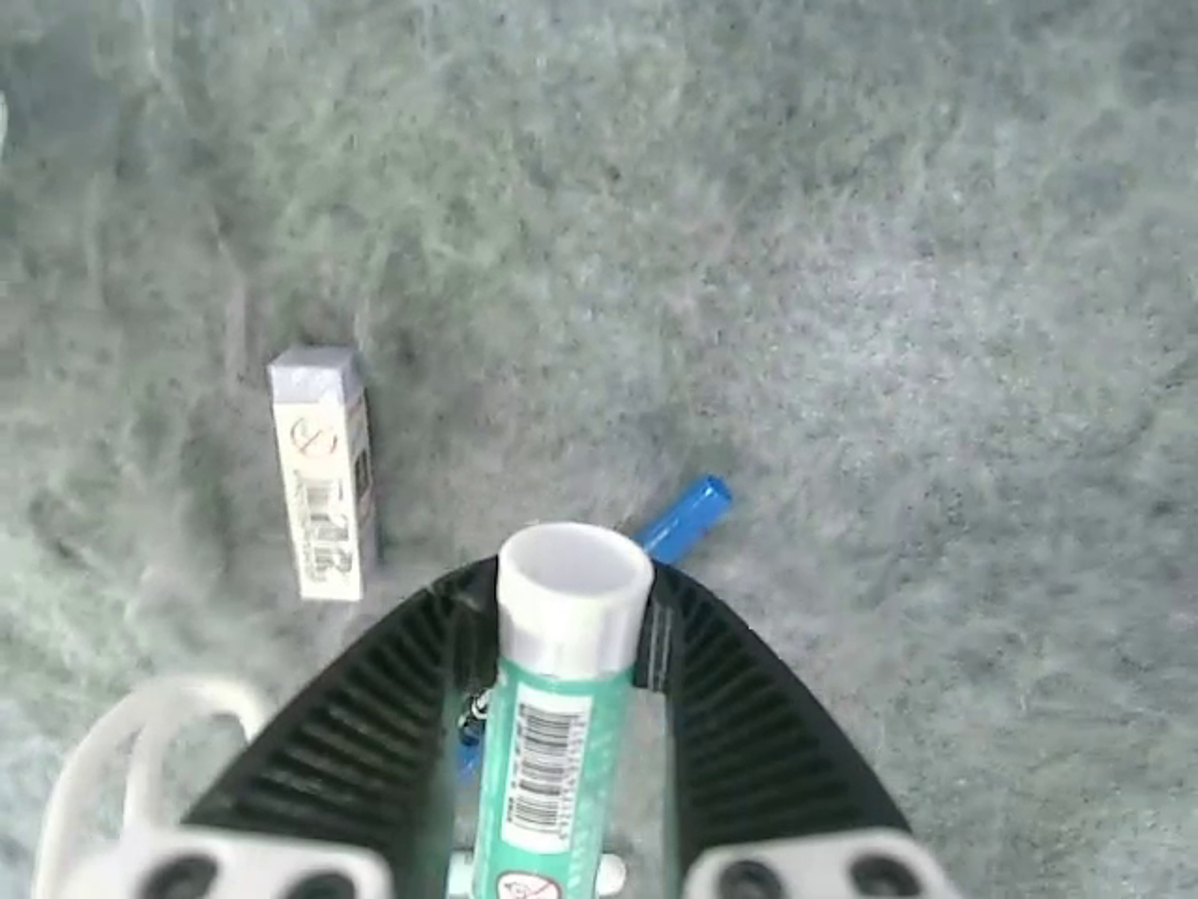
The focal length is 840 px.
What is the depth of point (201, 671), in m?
0.235
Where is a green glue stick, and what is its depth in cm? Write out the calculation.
Position in the image: (571, 589)
Opposite edges: (490, 707), (622, 718)
Apparent size = √((622 − 490)² + (718 − 707)²) = 132 px
Actual size ≈ 1.9 cm
Depth = focal length × actual size / apparent size = 840 × 1.9 / 132 = 12.1 cm
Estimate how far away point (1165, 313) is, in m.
0.182
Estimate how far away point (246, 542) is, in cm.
21.8
